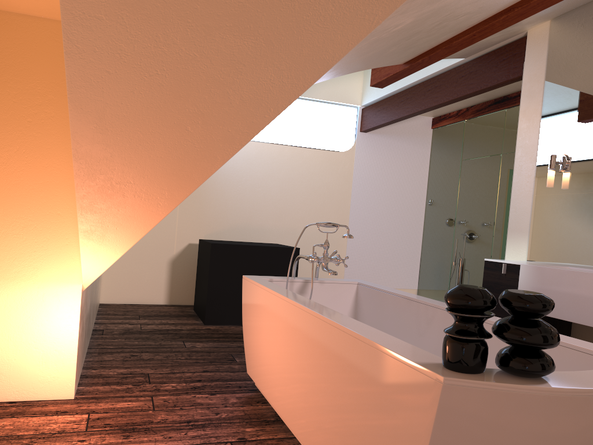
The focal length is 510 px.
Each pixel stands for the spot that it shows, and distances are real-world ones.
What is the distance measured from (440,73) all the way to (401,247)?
240 cm

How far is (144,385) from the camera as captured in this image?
9.74 ft

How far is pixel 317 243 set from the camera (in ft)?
20.5

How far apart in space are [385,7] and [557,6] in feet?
7.59

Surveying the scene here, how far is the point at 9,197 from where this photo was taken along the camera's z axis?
2505mm

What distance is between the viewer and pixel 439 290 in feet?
20.6

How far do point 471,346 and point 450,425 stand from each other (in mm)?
190

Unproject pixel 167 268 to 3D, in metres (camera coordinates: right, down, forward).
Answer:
(-1.44, 0.28, 5.71)

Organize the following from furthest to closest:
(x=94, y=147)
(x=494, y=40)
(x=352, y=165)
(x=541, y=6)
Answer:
(x=352, y=165), (x=494, y=40), (x=541, y=6), (x=94, y=147)

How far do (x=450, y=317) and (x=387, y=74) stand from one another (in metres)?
1.93

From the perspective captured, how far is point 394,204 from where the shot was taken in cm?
657

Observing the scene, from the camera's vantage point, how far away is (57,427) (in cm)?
232

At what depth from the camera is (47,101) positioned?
100 inches

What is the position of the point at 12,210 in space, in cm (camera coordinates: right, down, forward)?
(-139, -16, 251)

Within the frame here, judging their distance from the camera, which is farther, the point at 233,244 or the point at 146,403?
the point at 233,244

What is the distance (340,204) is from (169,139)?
4.77 meters

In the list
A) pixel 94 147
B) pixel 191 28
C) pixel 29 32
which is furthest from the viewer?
pixel 29 32

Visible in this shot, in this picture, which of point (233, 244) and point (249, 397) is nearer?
point (249, 397)

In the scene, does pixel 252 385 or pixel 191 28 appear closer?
pixel 191 28

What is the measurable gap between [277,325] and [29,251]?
1292 mm

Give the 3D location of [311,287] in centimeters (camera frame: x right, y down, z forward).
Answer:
(9, 25, 293)

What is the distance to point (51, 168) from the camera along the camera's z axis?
2559 mm

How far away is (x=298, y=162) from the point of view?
20.1 feet
